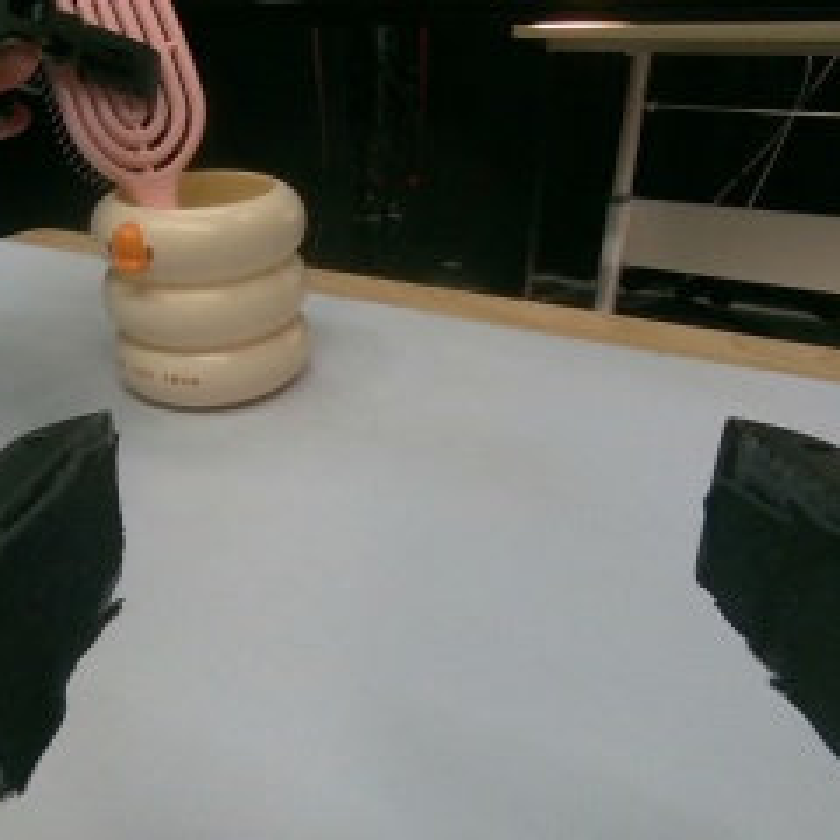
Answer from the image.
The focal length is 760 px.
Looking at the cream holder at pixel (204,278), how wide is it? 93 mm
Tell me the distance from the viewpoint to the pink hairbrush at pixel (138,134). 342 mm
